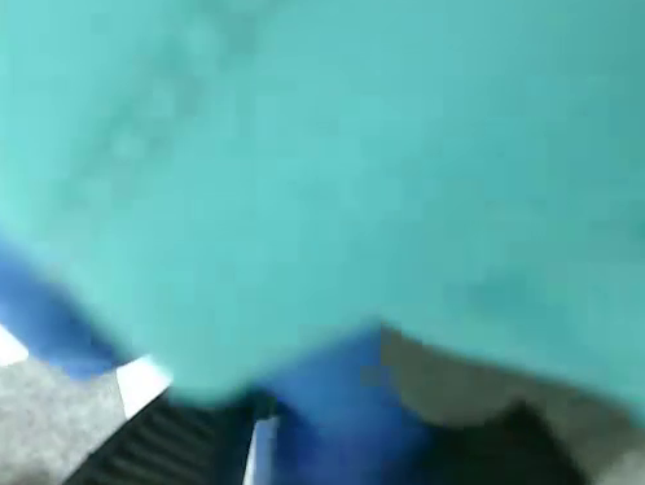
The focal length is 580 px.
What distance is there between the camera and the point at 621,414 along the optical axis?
0.146 metres

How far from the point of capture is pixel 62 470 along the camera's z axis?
0.149 m

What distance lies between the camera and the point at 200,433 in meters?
0.097

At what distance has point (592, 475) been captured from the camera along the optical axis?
0.154 m

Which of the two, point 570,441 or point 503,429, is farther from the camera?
point 570,441

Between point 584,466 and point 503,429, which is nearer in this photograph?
point 503,429

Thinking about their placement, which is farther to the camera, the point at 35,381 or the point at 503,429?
the point at 35,381

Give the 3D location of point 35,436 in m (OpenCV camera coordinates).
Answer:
(-0.071, 0.048, 0.144)

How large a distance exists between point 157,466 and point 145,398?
54mm

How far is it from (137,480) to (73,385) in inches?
2.40

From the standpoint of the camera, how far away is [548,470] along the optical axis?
87mm

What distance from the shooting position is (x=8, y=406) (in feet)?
0.460

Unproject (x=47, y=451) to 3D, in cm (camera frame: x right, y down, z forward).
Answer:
(-6.9, 5.2, 14.6)

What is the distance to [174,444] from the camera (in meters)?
0.094

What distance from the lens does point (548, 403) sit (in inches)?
5.67
